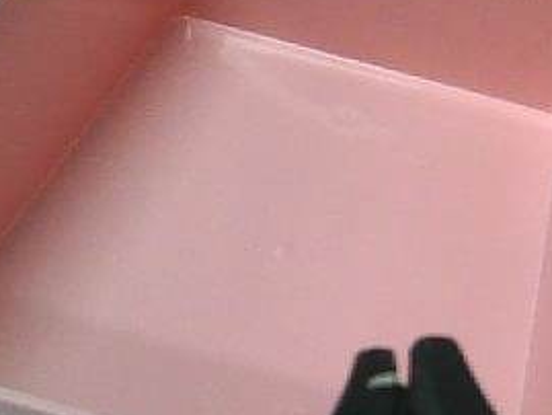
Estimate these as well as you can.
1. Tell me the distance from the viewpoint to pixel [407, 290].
Its depth is about 0.427 meters.
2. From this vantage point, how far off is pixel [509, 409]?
Close to 0.389 meters.
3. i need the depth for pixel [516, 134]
Its depth is about 0.512 meters.
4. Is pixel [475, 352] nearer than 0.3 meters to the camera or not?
no
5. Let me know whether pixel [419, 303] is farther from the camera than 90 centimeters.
no
